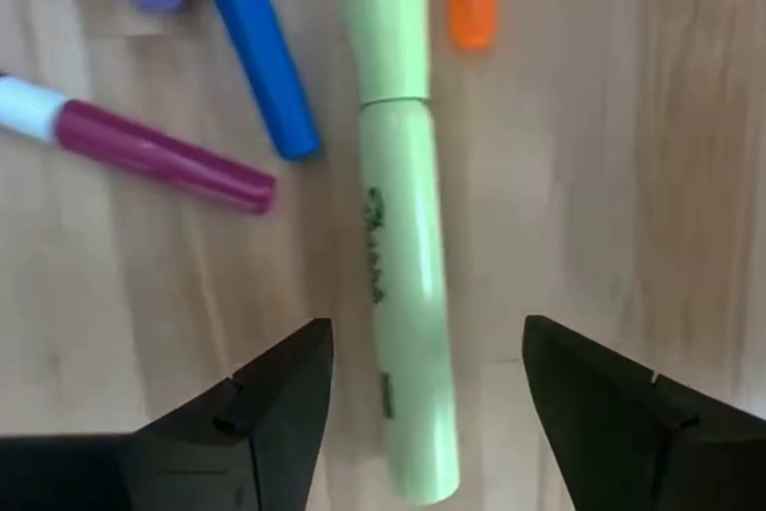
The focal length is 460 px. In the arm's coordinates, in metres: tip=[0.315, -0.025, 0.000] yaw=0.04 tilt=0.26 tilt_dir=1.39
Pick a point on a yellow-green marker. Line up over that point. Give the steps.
Yellow-green marker: pixel (403, 284)
Spot straight below the gripper: (434, 334)
Error right in the image ≈ -0.008 m
Error up in the image ≈ 0.012 m
Image right, in the arm's axes = (cos(yaw), sin(yaw)) = (cos(0.04), sin(0.04)) = (0.999, 0.040)
Image up, in the arm's axes = (-sin(yaw), cos(yaw)) = (-0.040, 0.999)
Move = error right * image right + error up * image up = -0.008 * (0.999, 0.040) + 0.012 * (-0.040, 0.999) = (-0.008, 0.012) m
Goal = tip + move = (0.315, -0.025) + (-0.008, 0.012) = (0.307, -0.013) m
Distance to move = sqrt((-0.008)^2 + 0.012^2) = 0.014 m
Already lined up (within 0.02 m)? 0.014 < 0.02, so yes
